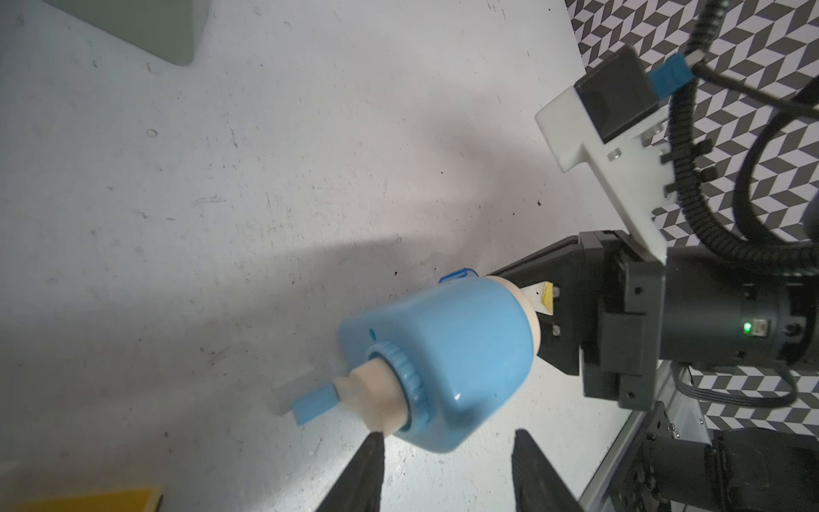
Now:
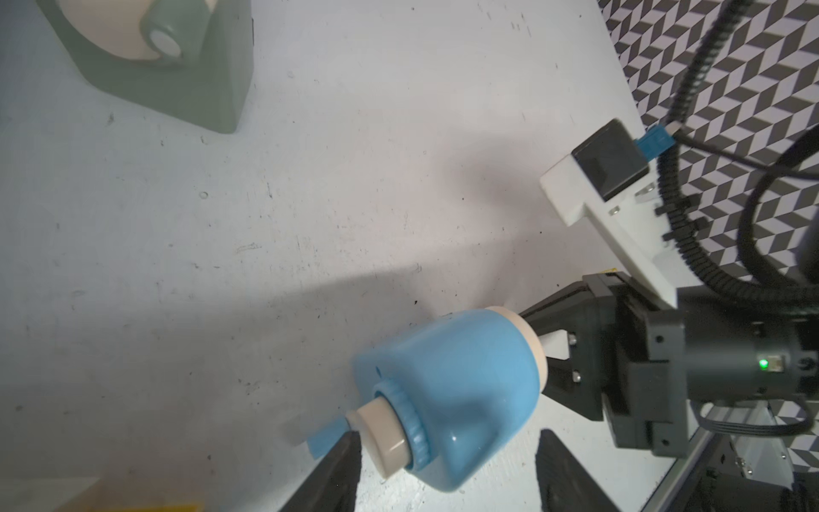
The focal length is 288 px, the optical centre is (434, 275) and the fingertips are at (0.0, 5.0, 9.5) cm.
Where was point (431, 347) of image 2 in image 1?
[432, 310]
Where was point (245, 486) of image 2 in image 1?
[210, 465]
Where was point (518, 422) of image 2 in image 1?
[514, 385]
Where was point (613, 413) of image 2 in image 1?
[585, 364]
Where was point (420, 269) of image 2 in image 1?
[400, 240]
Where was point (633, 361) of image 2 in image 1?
[608, 312]
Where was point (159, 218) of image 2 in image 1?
[91, 154]
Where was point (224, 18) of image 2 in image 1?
out of view
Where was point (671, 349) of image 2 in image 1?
[649, 301]
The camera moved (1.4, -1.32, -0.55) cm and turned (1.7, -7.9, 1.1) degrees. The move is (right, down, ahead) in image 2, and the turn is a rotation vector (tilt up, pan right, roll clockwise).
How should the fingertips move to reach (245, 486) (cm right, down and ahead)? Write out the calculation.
In image 1: (210, 465)
Lens distortion: small
Without the rotation = (210, 465) rotated by (-1.7, 7.9, -1.1) degrees = (268, 463)
Shift in x = 268 − 245 = 23 px
Pixels from centre = 268 − 434 = -166 px
Depth = (focal length × move right − pixels from centre × move ahead) / shift = (288 × 1.4 − (-166) × (-0.55)) / 23 = (403.2 − 91.3) / 23 = 311.9 / 23 = 13.6 cm
Right of the camera ≈ -9.1 cm
Down from the camera ≈ 9.4 cm
From the fingertips = (right, down, depth) − fingertips = (-9.1, 9.4, 13.6) − (0.0, 5.0, 9.5) = (-9.1, 4.4, 4.1) cm
If I closed now, would that point be between the fingertips? no
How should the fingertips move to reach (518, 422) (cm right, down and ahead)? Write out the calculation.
In image 1: (514, 385)
Lens distortion: small
Without the rotation = (514, 385) rotated by (-1.7, 7.9, -1.1) degrees = (562, 399)
Shift in x = 562 − 518 = 44 px
Pixels from centre = 562 − 434 = 128 px
Depth = (focal length × move right − pixels from centre × move ahead) / shift = (288 × 1.4 − 128 × (-0.55)) / 44 = (403.2 − (-70.4)) / 44 = 473.6 / 44 = 10.8 cm
Right of the camera ≈ 3.1 cm
Down from the camera ≈ 5.1 cm
From the fingertips = (right, down, depth) − fingertips = (3.1, 5.1, 10.8) − (0.0, 5.0, 9.5) = (3.1, 0.1, 1.3) cm
If I closed now, would that point be between the fingertips? maybe
